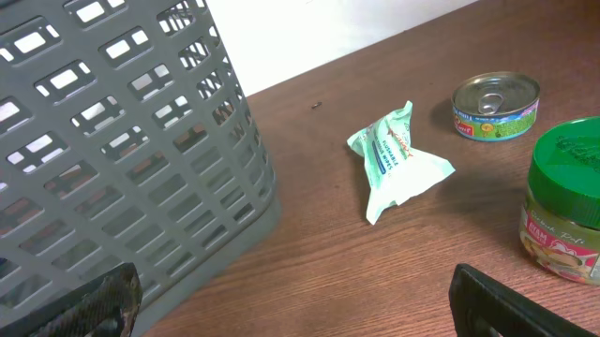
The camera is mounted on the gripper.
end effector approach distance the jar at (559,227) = 7 cm
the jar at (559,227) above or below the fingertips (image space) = above
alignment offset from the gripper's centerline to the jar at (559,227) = right 15 cm, down 3 cm
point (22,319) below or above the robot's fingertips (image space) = below
